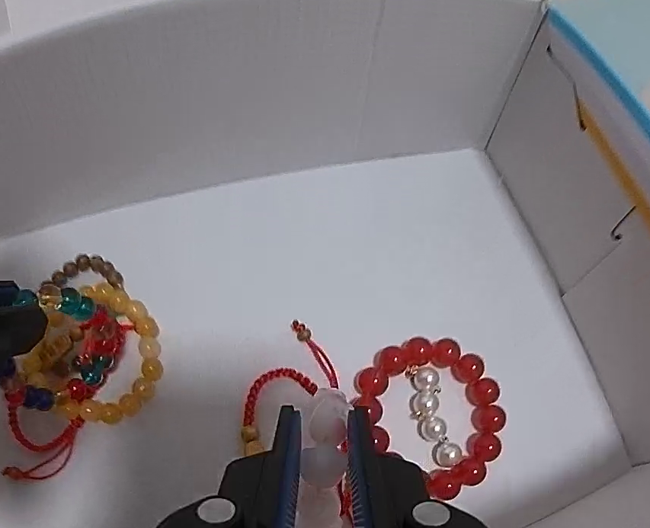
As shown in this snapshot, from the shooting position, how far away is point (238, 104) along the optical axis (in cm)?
22.2

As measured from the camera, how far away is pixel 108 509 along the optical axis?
0.173 meters

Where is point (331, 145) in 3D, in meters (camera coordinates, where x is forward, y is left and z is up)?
(0.265, -0.003, 0.068)

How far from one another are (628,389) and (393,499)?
7.47 inches

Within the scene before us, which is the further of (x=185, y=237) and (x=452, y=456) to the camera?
(x=185, y=237)

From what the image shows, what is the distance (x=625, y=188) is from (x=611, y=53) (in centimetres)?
36.2

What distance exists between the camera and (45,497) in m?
0.171

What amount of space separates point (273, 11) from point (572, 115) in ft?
0.503

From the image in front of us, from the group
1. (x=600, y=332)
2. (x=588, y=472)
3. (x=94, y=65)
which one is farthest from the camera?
(x=600, y=332)

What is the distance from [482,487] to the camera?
19.3 cm

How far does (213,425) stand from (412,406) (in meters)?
0.091

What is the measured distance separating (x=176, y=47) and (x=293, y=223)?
0.374 feet

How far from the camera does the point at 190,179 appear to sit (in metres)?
0.254

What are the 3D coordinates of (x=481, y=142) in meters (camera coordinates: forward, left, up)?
(0.293, -0.103, 0.082)

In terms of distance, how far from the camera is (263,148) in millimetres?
252

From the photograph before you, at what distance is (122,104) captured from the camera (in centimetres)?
19.8

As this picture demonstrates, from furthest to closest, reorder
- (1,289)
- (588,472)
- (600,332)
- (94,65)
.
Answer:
(600,332) > (588,472) > (94,65) > (1,289)

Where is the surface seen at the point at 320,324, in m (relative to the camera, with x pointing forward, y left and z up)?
(0.228, 0.002, -0.030)

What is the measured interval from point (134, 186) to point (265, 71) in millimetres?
97

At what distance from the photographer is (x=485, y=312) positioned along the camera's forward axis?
23.9 cm

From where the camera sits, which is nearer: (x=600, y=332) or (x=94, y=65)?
(x=94, y=65)

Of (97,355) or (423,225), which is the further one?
(423,225)

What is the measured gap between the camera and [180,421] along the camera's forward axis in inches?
7.77
